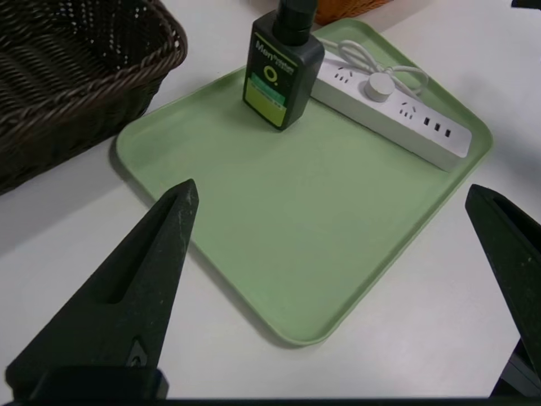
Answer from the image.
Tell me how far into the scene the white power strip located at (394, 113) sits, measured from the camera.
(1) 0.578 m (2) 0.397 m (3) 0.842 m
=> (2) 0.397 m
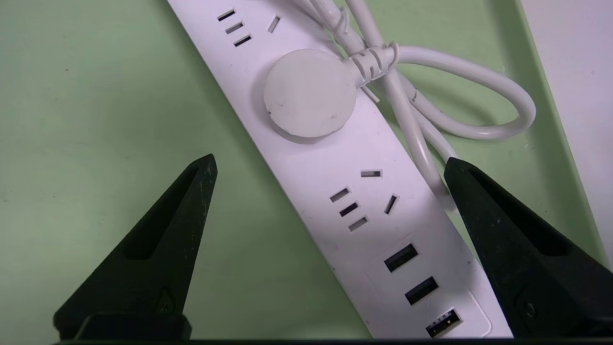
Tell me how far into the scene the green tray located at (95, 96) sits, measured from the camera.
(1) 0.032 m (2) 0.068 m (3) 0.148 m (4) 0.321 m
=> (3) 0.148 m
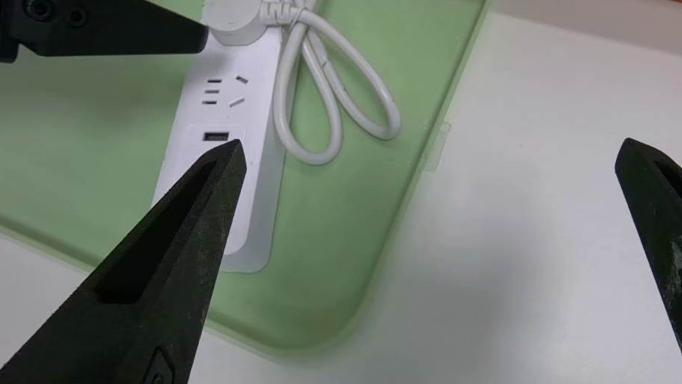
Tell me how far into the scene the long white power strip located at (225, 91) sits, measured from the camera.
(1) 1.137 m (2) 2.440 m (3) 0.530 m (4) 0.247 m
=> (4) 0.247 m
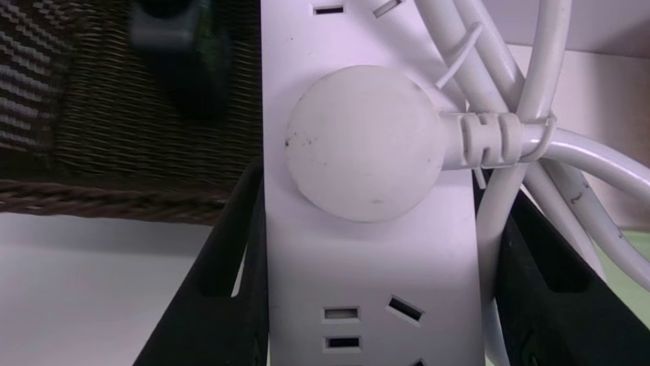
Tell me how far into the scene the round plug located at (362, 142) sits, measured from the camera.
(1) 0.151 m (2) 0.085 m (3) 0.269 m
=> (2) 0.085 m
